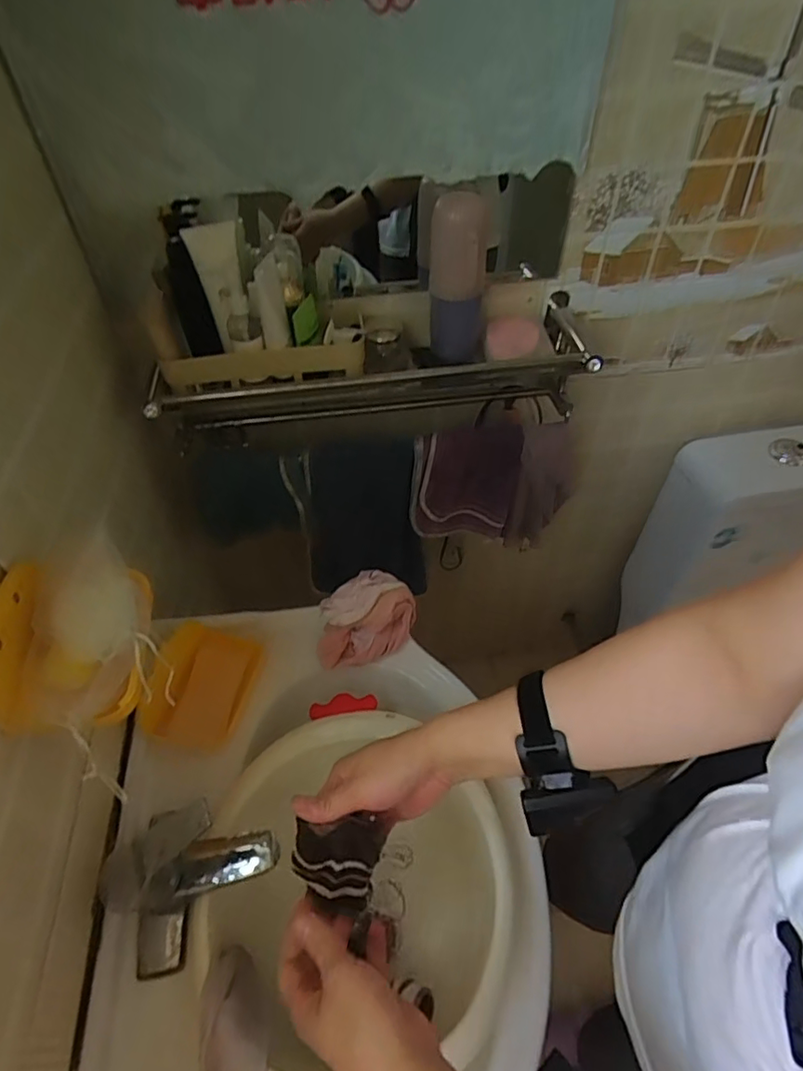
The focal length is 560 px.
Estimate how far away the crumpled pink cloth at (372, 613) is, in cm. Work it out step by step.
Edge pixels: (322, 616), (415, 616)
Real span ≈ 11.3 cm
Span in pixels = 415 − 322 = 93 px
Distance = focal length × real span ÷ span in pixels = 560 × 11.3 ÷ 93 = 68.0 cm
